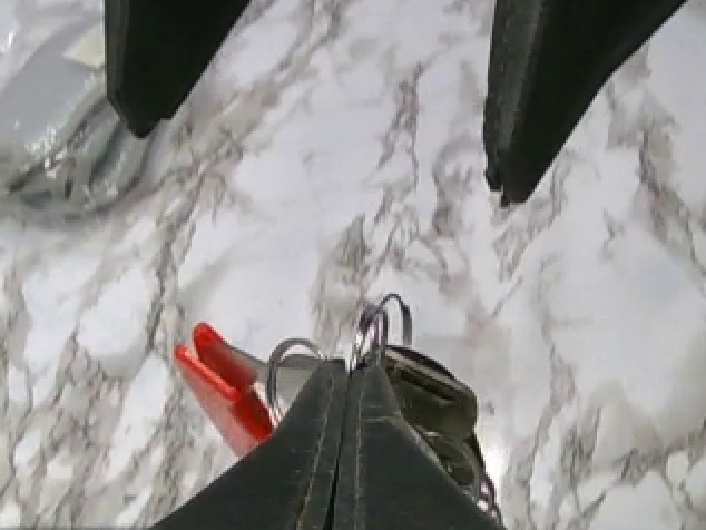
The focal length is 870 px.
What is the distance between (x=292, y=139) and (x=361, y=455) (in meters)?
0.497

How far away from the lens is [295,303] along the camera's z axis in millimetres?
495

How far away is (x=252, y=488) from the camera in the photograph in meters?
0.091

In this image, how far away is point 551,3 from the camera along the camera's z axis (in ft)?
0.385

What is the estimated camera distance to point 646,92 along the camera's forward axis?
0.546 meters

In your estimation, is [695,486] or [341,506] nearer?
[341,506]

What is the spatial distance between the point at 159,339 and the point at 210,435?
0.075 m

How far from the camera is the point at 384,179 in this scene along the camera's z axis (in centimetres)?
54.4

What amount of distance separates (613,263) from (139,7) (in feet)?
1.178

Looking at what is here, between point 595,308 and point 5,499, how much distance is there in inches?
12.60

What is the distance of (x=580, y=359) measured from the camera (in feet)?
1.426

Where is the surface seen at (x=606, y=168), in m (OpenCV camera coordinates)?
(0.151, -0.058, 0.513)

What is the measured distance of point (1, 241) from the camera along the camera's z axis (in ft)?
1.896

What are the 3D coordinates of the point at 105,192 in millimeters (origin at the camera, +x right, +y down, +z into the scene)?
(-156, -46, 557)

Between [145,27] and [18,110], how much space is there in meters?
0.451

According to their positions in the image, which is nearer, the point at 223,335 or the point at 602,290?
the point at 602,290

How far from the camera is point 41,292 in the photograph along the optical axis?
54.0 cm

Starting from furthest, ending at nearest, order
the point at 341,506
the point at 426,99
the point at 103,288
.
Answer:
the point at 426,99 → the point at 103,288 → the point at 341,506

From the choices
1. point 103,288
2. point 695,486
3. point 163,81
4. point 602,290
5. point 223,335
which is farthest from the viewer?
point 103,288

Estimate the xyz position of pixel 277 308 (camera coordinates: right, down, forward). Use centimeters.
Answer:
(-4.2, 2.5, 49.5)

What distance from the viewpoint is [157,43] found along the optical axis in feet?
0.545

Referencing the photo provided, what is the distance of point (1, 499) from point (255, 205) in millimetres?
221

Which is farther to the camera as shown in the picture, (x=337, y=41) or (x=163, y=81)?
(x=337, y=41)
